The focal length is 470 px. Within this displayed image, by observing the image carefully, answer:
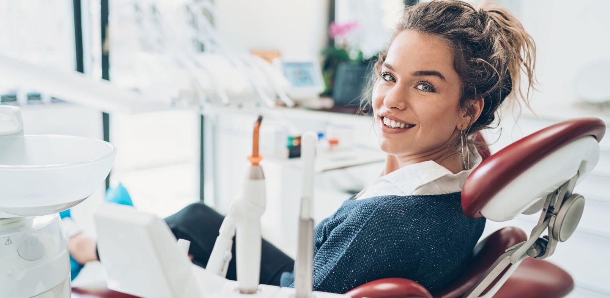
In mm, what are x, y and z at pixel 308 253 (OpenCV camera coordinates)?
(5, 147, 654)

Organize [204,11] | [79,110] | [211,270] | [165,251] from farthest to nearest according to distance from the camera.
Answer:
[204,11]
[79,110]
[211,270]
[165,251]

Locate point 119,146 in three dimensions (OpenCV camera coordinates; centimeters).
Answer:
(-116, -2, 292)

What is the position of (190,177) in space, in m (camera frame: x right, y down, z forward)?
(-0.78, 0.19, 3.19)

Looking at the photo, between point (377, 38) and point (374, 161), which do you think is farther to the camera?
point (377, 38)

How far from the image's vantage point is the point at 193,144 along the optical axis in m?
3.10

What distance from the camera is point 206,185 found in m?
3.18

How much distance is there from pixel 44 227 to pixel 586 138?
0.88 metres

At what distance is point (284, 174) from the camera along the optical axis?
104 inches

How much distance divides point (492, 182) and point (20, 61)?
42.2 inches

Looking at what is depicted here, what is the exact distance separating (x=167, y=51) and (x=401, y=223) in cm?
175

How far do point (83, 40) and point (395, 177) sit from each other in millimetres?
2008

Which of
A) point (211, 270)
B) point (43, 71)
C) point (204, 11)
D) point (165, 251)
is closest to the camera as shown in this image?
point (165, 251)

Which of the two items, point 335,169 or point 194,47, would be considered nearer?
point 335,169

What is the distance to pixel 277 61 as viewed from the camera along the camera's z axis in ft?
8.41

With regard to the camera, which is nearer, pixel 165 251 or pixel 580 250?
pixel 165 251

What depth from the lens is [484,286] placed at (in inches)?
33.8

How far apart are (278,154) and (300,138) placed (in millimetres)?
146

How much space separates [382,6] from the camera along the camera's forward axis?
3.22 m

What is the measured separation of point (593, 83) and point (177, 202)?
100 inches

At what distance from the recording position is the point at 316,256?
0.93 metres

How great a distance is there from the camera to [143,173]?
3268 millimetres

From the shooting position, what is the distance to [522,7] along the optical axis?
275 centimetres
